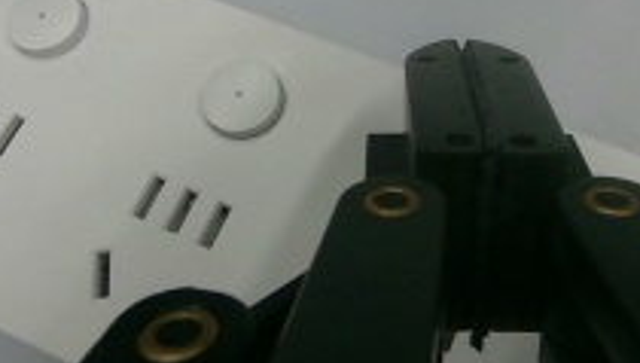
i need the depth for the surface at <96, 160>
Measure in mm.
about 125 millimetres
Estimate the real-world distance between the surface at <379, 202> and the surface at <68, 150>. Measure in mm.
about 71 millimetres
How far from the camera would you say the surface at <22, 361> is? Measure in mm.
about 147 millimetres
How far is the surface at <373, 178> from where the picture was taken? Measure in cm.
about 8.1 centimetres
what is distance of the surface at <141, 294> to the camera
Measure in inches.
about 4.6 inches
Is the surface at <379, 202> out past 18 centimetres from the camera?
no
